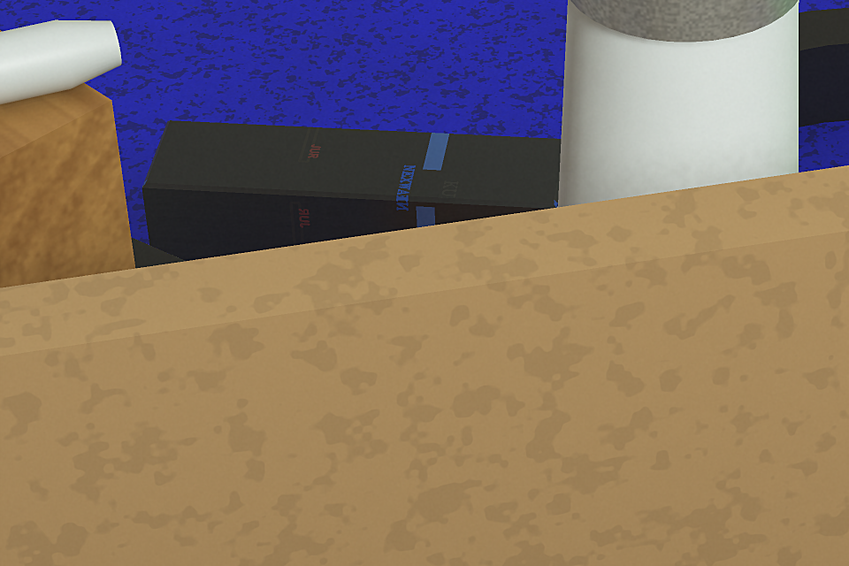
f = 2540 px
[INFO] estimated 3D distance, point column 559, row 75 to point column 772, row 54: 0.375 metres
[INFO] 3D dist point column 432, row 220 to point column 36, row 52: 0.212 metres
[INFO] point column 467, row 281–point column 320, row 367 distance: 0.017 metres
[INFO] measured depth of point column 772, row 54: 0.310 metres
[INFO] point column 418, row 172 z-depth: 0.533 metres
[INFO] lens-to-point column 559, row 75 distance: 0.685 metres
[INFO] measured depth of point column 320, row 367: 0.257 metres
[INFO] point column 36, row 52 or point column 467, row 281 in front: point column 467, row 281
